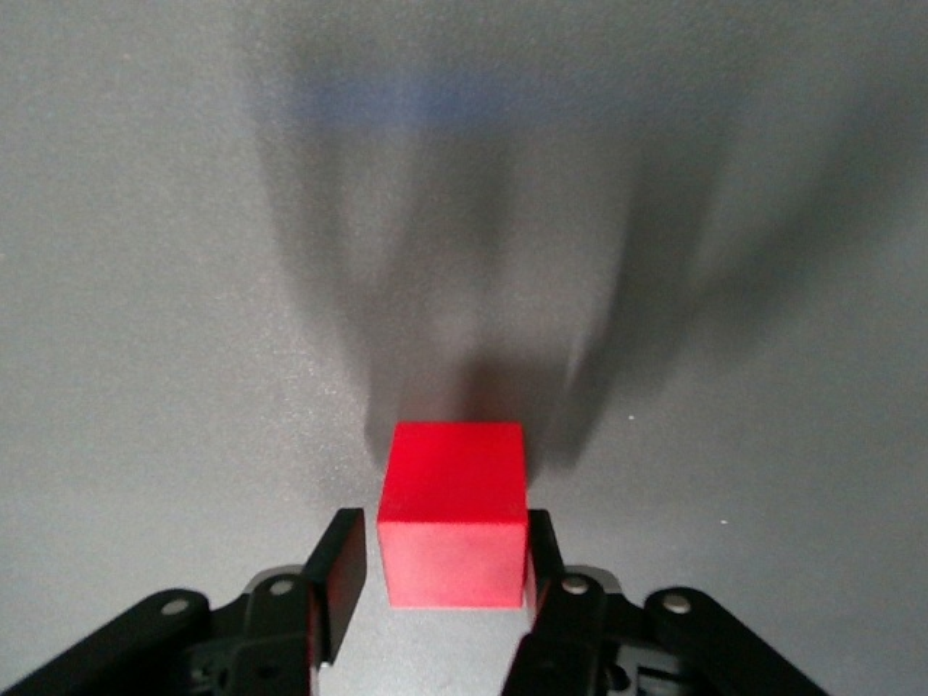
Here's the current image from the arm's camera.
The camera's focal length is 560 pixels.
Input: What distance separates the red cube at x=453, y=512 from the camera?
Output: 13.3 centimeters
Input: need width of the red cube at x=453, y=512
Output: 3.5 centimeters
